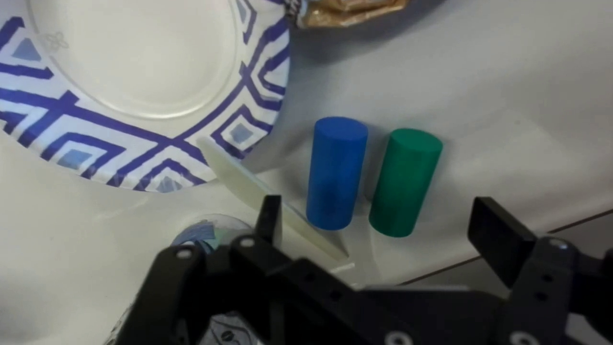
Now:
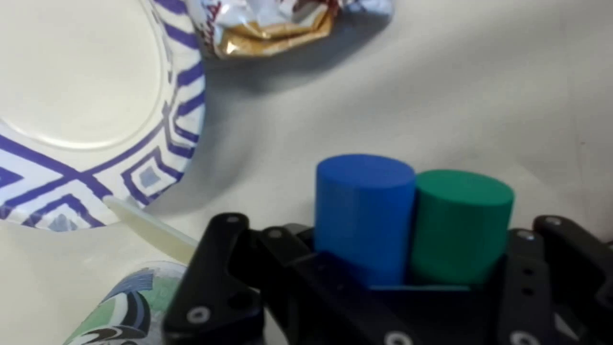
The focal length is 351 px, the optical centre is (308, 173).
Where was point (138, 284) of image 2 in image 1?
[201, 234]
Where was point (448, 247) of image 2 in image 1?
on the gripper
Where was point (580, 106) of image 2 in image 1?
out of view
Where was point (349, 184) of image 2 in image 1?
moved
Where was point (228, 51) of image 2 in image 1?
[310, 22]
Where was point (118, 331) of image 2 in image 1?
hidden
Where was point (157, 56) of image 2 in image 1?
[231, 19]
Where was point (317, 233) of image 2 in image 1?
on the gripper
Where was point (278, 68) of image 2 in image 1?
[342, 36]
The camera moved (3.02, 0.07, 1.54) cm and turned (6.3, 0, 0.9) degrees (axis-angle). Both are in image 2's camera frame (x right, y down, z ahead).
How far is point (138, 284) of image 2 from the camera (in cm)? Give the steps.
Same point in image 1: (201, 234)
Lens distortion: small
Corrected for the turn = (201, 234) rotated by (-6.3, 0, -0.9) degrees = (200, 276)
Parallax in x = 200 - 138 = 62 px
Pixels from centre = 200 - 308 = -108 px
Depth = (focal length * move right - pixels from centre * move ahead) / parallax = (351 * 3.02 - (-108) * 1.54) / 62 = (1060.02 - (-166.32)) / 62 = 1226.34 / 62 = 19.8 cm
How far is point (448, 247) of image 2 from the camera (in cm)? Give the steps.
Same point in image 1: it moves with the camera, so can't triangulate
Estimated depth: about 10.2 cm
